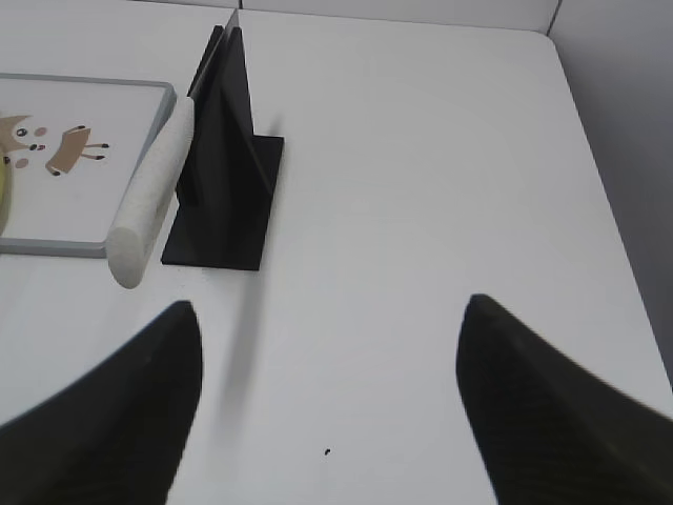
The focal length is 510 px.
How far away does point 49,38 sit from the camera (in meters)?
0.587

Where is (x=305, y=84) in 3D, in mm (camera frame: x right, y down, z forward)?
(-36, -161, 560)

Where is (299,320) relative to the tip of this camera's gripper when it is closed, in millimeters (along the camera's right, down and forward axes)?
(-28, 39, 263)

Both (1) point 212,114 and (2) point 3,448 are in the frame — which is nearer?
(2) point 3,448

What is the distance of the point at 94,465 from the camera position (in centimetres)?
6.9

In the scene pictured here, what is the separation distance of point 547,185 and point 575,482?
17.65 inches

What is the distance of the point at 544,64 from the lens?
23.64 inches

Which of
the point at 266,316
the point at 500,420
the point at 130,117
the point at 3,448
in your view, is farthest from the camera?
the point at 130,117

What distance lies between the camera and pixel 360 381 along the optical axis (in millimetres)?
358

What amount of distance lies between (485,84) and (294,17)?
24.8 centimetres

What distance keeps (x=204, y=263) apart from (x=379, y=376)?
0.530 ft

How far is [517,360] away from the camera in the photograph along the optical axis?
9.0 cm

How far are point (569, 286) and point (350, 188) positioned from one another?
19.9cm

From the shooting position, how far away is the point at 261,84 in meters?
0.555

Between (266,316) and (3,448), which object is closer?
(3,448)

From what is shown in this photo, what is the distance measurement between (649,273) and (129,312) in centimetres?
54.6

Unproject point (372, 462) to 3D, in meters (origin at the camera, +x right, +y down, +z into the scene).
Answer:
(0.022, 0.144, 0.327)

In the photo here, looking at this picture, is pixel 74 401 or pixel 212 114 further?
pixel 212 114

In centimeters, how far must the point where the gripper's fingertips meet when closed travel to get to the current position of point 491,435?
3.9

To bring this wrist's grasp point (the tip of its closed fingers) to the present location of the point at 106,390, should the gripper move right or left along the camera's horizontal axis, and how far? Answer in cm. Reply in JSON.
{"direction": "left", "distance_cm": 3.5}

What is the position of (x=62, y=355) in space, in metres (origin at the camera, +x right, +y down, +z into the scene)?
(-0.191, 0.084, 0.361)

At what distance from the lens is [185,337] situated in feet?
0.347

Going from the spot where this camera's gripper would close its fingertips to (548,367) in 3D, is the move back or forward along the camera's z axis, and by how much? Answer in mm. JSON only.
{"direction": "back", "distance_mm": 34}

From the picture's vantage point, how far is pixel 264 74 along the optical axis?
56.7cm

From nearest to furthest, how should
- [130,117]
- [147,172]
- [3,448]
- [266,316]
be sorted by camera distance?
[3,448], [147,172], [266,316], [130,117]

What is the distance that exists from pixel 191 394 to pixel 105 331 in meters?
0.296

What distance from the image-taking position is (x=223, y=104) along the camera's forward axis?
37.3cm
